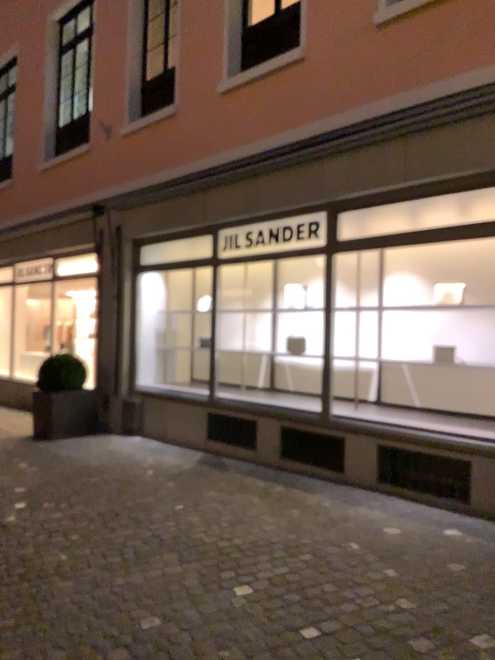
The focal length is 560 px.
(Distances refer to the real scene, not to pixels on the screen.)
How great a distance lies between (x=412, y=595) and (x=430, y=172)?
114 inches

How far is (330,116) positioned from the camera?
4789 mm

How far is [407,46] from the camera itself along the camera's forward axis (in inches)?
170

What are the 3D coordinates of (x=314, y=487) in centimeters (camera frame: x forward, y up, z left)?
(452, -134, -55)

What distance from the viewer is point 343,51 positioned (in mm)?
4754

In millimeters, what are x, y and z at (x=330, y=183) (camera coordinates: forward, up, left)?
(4820, 1210, -723)

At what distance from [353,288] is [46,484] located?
10.2 feet

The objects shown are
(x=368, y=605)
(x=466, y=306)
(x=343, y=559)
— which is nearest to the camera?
(x=368, y=605)

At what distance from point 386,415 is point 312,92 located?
9.59 ft

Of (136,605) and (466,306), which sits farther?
(466,306)

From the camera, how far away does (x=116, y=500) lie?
4207mm

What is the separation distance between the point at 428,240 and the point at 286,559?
263 centimetres

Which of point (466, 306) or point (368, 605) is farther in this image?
point (466, 306)

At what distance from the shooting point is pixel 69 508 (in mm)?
4051

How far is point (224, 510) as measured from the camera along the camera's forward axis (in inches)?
156

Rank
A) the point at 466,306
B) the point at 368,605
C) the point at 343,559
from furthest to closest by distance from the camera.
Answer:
the point at 466,306 > the point at 343,559 > the point at 368,605

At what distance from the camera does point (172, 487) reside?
14.8ft

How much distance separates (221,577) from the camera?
9.63 ft

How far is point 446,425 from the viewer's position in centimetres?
443

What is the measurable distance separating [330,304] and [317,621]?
2929 millimetres

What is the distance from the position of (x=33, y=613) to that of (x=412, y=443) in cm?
291

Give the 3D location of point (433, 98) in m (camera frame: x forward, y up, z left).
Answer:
(4.03, 1.63, -1.35)
